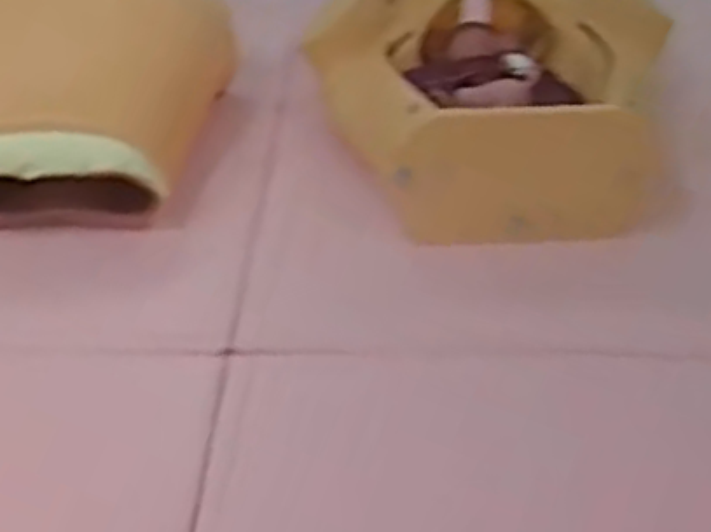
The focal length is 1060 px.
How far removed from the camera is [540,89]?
1.162 metres

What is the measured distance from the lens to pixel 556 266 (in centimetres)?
108.0

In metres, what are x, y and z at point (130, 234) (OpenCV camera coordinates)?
(-0.239, -0.033, 1.125)

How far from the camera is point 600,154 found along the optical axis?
3.533ft

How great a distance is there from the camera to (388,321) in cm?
103.4

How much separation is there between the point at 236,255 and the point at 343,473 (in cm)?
30.4

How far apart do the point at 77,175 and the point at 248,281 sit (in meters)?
0.209

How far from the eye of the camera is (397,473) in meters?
0.885

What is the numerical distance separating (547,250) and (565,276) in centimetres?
3.9

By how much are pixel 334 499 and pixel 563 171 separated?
1.391 feet

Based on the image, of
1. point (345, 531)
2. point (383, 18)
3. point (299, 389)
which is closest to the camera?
point (345, 531)

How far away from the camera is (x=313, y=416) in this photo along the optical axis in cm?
94.1

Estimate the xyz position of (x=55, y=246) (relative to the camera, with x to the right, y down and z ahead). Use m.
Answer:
(-0.316, -0.020, 1.117)

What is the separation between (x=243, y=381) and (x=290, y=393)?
0.156ft

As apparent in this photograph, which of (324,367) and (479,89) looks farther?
(479,89)

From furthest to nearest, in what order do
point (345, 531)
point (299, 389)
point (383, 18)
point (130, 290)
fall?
point (383, 18)
point (130, 290)
point (299, 389)
point (345, 531)

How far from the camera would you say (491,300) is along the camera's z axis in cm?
105.0

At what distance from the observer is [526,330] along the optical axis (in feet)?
3.323

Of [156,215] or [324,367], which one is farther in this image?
[156,215]

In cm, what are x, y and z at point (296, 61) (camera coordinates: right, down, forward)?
(-7.8, -26.8, 138.6)

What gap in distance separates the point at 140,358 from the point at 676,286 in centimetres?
52.4

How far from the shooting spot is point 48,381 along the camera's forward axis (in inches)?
38.59

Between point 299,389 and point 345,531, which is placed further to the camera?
point 299,389
